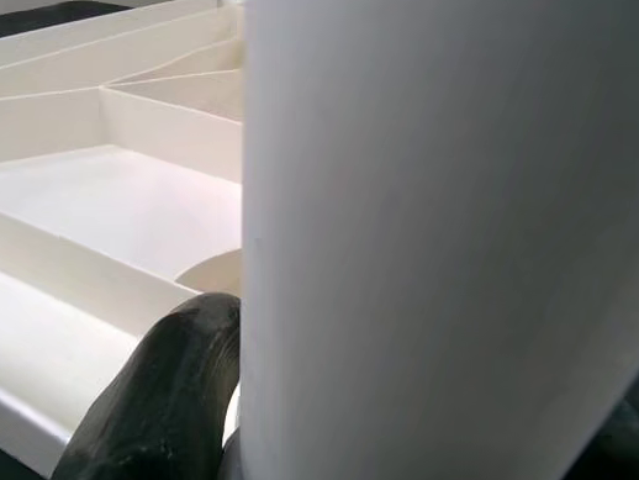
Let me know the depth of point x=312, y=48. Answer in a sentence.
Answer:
I'd estimate 2.1 in.
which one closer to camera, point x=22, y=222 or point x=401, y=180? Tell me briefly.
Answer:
Closer: point x=401, y=180
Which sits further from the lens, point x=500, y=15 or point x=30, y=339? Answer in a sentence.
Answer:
Point x=30, y=339 is further.
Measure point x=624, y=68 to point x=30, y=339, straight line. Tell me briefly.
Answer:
6.8 in or so.
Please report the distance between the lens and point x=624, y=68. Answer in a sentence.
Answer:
Its depth is about 1.8 in.
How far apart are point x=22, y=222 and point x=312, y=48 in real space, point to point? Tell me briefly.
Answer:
Just about 6.5 in.
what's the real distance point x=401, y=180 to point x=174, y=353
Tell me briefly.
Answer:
Roughly 1.5 in in a straight line.
